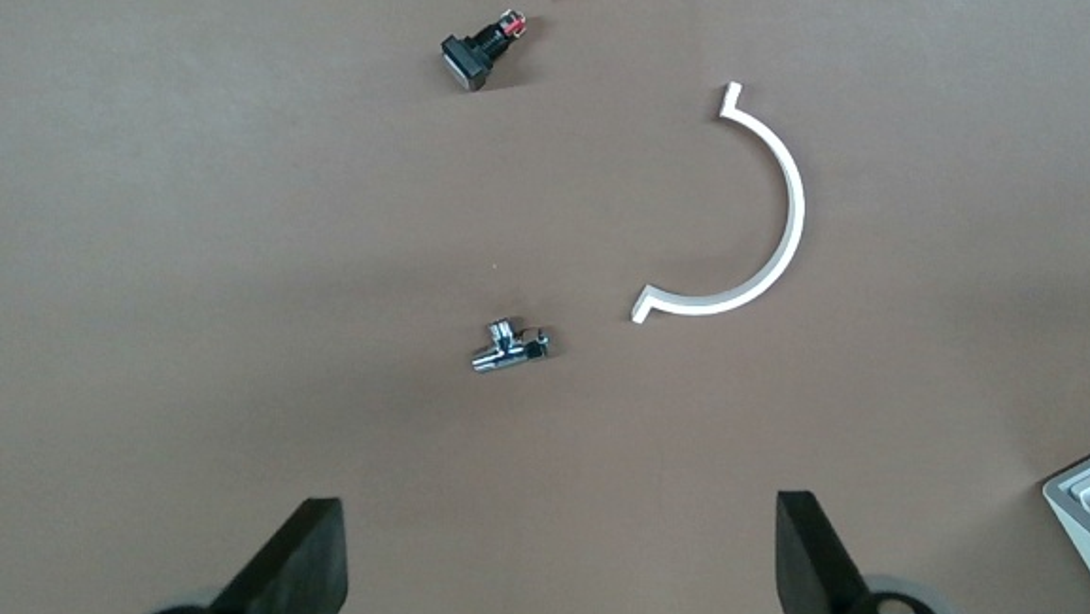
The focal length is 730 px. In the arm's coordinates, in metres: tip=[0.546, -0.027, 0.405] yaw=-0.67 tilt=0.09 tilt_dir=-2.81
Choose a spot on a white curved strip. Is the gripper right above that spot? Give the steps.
White curved strip: at (652, 297)
Spot straight below the gripper: (623, 226)
Gap right in the image ~ 0.022 m
Gap up in the image ~ -0.053 m
Image right, in the arm's axes = (cos(yaw), sin(yaw)) = (cos(-0.67), sin(-0.67)) = (0.784, -0.621)
Image up, in the arm's axes = (-sin(yaw), cos(yaw)) = (0.621, 0.784)
Move = gap right * image right + gap up * image up = 0.022 * (0.784, -0.621) + (-0.053) * (0.621, 0.784) = (-0.016, -0.055) m
New position = tip + move = (0.546, -0.027) + (-0.016, -0.055) = (0.530, -0.082) m
Length of the move = sqrt((-0.016)**2 + (-0.055)**2) = 0.057 m
Lined up (within 0.02 m)? 0.057 >= 0.02, so no
